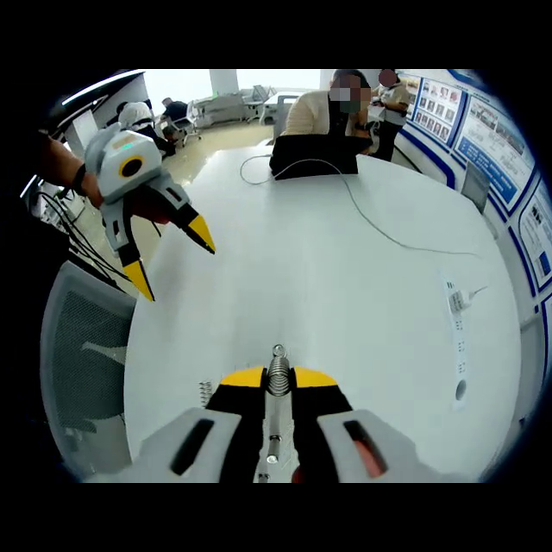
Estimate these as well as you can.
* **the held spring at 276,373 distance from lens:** 109 mm.
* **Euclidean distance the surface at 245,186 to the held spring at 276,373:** 377 mm.
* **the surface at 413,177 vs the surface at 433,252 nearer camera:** The surface at 433,252.
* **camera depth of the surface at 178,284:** 257 mm.
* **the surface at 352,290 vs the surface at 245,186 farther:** The surface at 245,186.
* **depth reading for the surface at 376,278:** 255 mm.
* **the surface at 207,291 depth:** 251 mm.
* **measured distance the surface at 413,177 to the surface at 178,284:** 730 mm.
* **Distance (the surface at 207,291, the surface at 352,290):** 211 mm.
